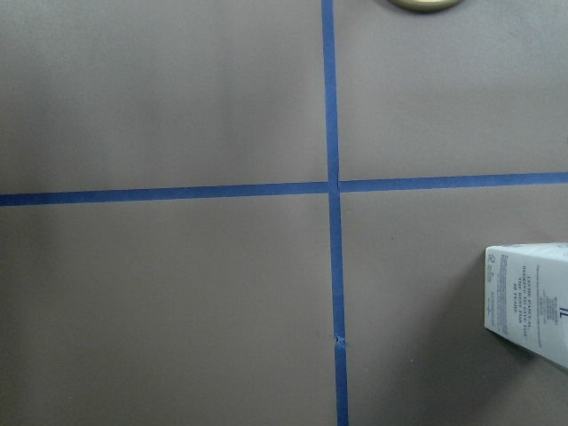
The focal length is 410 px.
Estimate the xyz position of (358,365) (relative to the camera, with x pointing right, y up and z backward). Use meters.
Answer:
(0.065, -0.130, -0.359)

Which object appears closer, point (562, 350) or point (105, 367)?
point (562, 350)

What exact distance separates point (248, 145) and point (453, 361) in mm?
258

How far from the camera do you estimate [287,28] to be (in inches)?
14.25

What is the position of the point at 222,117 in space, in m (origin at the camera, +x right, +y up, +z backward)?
(-0.055, 0.086, -0.364)

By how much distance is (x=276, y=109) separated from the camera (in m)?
0.362

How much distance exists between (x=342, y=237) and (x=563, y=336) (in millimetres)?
173

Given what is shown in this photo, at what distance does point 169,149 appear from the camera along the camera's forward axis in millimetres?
366

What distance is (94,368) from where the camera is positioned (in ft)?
1.204

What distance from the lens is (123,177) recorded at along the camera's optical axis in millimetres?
367

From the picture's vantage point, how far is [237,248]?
1.193ft

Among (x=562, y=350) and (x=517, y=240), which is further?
(x=517, y=240)

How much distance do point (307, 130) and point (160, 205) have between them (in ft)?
0.479

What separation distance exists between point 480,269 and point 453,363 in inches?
3.32

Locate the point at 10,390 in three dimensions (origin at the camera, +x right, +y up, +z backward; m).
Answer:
(-0.247, -0.157, -0.369)

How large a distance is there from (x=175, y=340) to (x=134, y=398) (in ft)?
0.208

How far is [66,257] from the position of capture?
368 millimetres

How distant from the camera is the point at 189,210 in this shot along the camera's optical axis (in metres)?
0.365

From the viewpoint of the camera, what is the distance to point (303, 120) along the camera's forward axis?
0.362m

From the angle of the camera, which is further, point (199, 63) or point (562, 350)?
point (199, 63)
